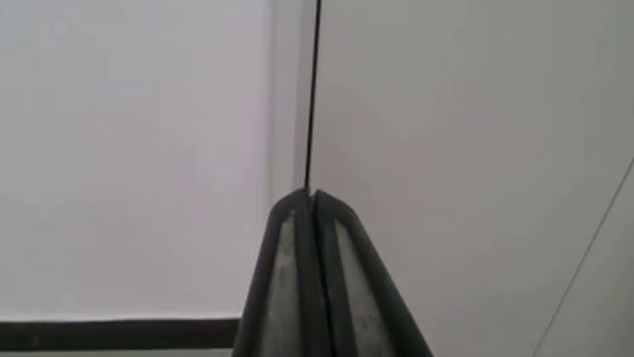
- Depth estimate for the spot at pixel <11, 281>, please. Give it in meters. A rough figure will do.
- 0.87 m
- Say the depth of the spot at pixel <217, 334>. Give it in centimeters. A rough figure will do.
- 98 cm
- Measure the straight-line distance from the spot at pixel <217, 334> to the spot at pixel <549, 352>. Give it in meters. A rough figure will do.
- 0.55 m
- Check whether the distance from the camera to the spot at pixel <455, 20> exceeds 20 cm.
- Yep
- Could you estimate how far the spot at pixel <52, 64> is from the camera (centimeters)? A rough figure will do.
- 69 cm
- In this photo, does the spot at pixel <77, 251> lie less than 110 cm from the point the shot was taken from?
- Yep
